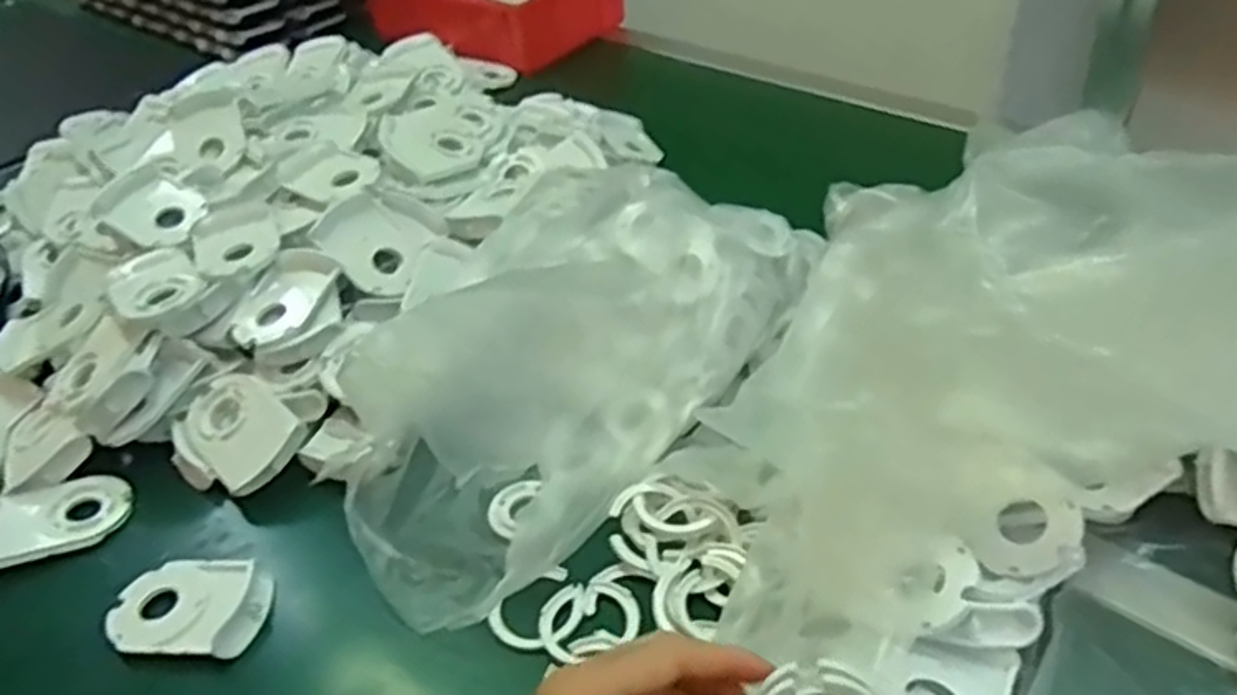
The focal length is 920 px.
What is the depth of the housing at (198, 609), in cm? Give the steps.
Edges: (107, 612), (269, 611)
True size ≈ 8.9 cm
Apparent size = √((269 - 107)² + (612 - 611)²) = 162 px
Distance from the camera = focal length · true size / apparent size = 920 · 8.9 / 162 = 50.5 cm
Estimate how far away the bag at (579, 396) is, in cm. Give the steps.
Edges: (387, 601), (774, 214)
True size ≈ 34.8 cm
Apparent size = √((774 - 387)² + (601 - 214)²) = 547 px
Distance from the camera = focal length · true size / apparent size = 920 · 34.8 / 547 = 58.5 cm
